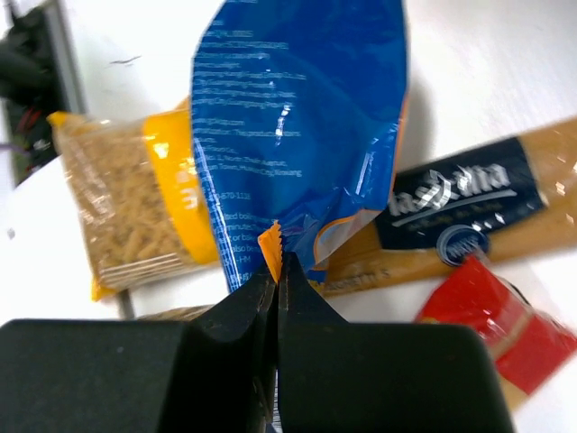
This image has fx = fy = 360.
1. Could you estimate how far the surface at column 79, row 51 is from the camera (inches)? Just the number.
17
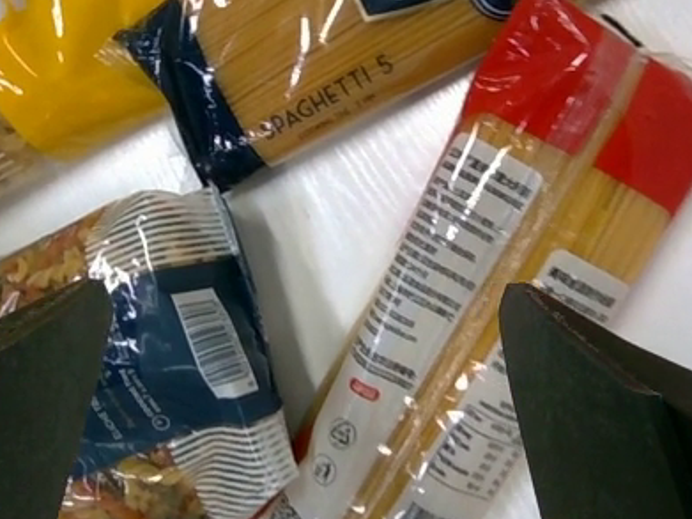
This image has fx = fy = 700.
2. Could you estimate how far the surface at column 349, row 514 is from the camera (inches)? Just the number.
10
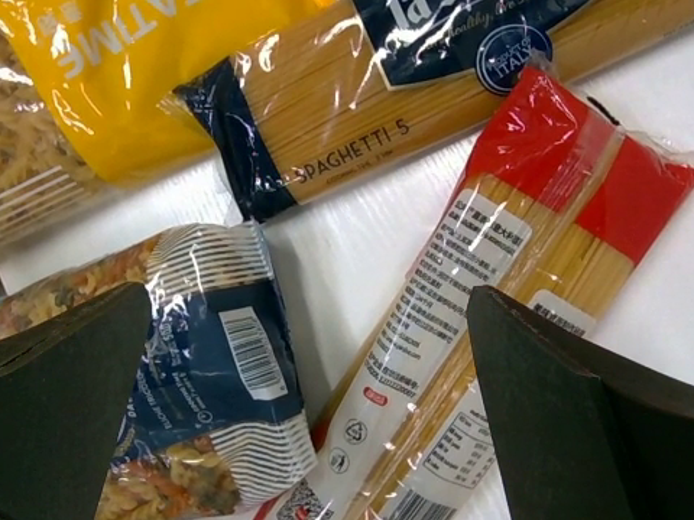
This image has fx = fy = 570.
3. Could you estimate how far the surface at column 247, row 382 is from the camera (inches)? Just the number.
9
